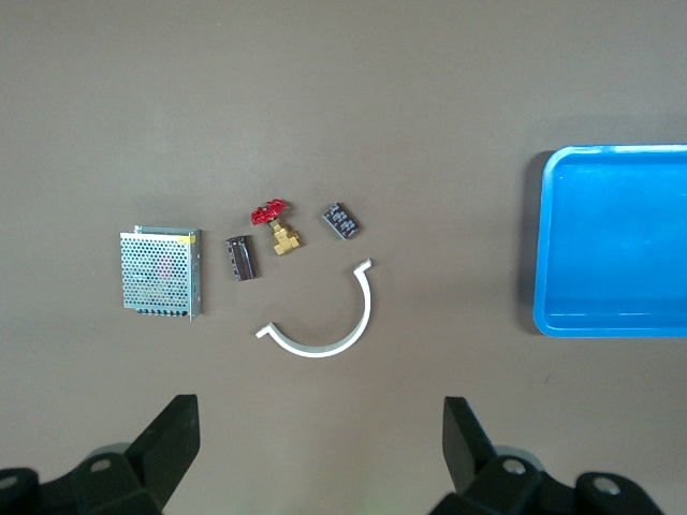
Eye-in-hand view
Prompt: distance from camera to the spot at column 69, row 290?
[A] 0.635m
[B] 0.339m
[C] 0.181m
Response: A

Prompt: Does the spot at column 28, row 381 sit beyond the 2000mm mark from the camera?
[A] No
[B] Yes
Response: A

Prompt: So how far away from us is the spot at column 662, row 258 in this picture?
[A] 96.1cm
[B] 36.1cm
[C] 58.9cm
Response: C

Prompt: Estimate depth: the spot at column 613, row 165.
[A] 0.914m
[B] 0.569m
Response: B

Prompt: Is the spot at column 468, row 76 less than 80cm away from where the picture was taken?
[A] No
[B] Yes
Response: B

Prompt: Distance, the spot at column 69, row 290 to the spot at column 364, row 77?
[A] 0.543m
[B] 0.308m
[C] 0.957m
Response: A

